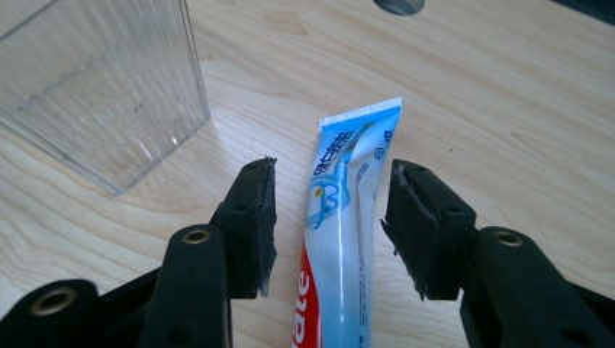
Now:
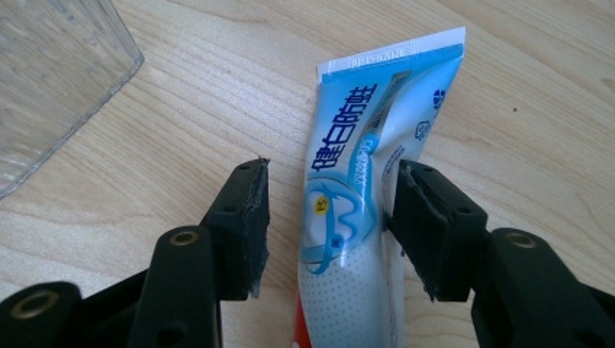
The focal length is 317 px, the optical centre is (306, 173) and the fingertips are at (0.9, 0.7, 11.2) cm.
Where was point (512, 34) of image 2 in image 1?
[448, 103]
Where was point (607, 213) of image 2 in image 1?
[518, 219]
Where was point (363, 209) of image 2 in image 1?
[341, 190]
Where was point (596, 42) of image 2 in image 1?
[506, 110]
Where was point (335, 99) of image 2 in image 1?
[329, 139]
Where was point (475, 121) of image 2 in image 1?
[423, 156]
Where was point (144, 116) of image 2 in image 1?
[208, 149]
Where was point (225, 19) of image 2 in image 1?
[261, 93]
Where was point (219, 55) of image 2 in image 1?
[257, 114]
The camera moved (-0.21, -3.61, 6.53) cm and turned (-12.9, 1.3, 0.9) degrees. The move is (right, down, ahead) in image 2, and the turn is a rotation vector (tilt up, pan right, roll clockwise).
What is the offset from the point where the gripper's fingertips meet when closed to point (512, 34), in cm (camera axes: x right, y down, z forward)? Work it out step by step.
Match in image 1: (448, 103)
Lens distortion: small
Without the rotation = (448, 103) rotated by (12.9, -1.3, -0.9) degrees = (449, 22)
Parallax in x = 449 − 512 = -63 px
Pixels from centre = 449 − 306 = 143 px
Depth = (focal length × move right − pixels from centre × move ahead) / parallax = (317 × (-0.21) − 143 × 6.53) / (-63) = (-66.57 − 933.79) / (-63) = -1000.36 / (-63) = 15.9 cm
Right of the camera ≈ 10.5 cm
Down from the camera ≈ -7.1 cm
Offset = (right, down, depth) − fingertips = (10.5, -7.1, 15.9) − (0.9, 0.7, 11.2) = (9.6, -7.8, 4.7) cm
Between the fingers? no
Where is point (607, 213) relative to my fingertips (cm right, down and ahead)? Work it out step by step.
Match in image 1: (518, 219)
Lens distortion: small
Without the rotation = (518, 219) rotated by (12.9, -1.3, -0.9) degrees = (507, 144)
Parallax in x = 507 − 607 = -100 px
Pixels from centre = 507 − 306 = 201 px
Depth = (focal length × move right − pixels from centre × move ahead) / parallax = (317 × (-0.21) − 201 × 6.53) / (-100) = (-66.57 − 1312.53) / (-100) = -1379.1 / (-100) = 13.8 cm
Right of the camera = (x − centre x) × depth / focal length = (607 − 306) × 13.8 / 317 = 13.1 cm
Down from the camera = (y − centre y) × depth / focal length = (213 − 173) × 13.8 / 317 = 1.7 cm
Offset = (right, down, depth) − fingertips = (13.1, 1.7, 13.8) − (0.9, 0.7, 11.2) = (12.2, 1.0, 2.6) cm
Between the fingers? no
